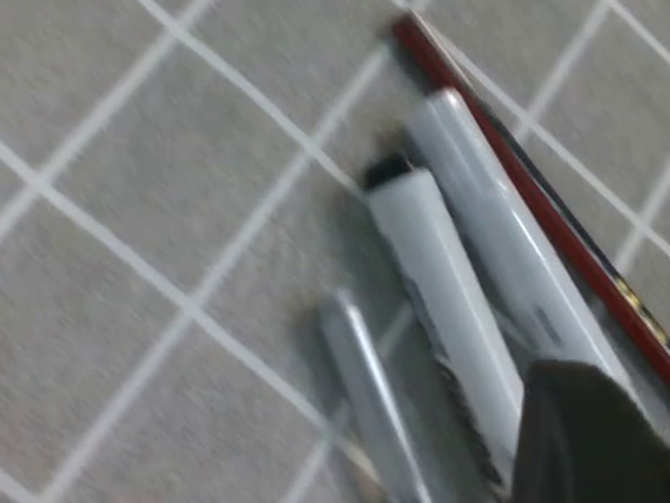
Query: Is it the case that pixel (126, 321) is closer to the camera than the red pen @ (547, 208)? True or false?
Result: True.
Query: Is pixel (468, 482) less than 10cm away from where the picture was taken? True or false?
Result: False.
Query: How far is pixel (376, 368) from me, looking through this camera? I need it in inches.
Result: About 8.3in.
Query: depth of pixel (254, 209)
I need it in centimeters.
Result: About 21.2cm.
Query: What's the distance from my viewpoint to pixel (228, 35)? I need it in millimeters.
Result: About 218mm.
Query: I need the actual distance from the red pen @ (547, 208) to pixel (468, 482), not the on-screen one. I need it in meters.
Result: About 0.066m.
